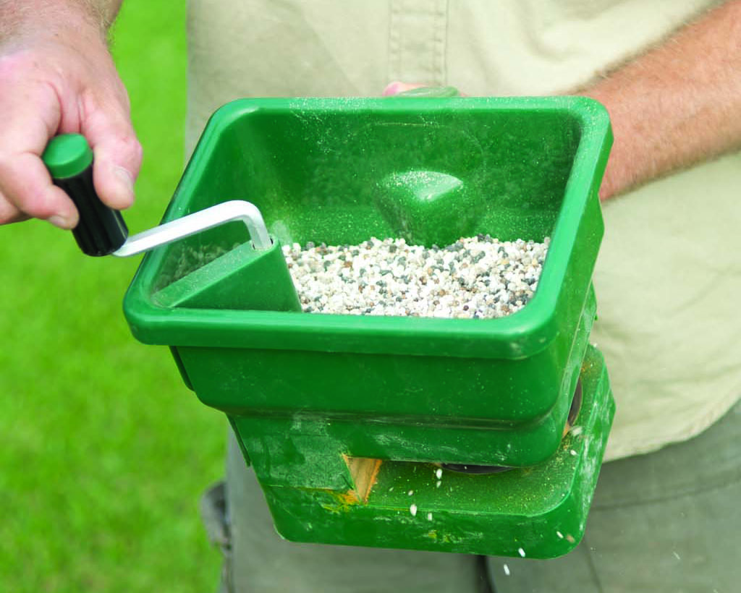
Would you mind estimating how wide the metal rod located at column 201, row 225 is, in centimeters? 0.9cm
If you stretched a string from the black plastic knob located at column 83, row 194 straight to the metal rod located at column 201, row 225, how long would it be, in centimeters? 5.8cm
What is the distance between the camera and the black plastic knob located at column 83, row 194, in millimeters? 736mm
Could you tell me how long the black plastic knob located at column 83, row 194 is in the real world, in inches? 2.3in
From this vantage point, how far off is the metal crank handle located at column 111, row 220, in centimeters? 74.7cm
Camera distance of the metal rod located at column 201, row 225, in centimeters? 76.2cm
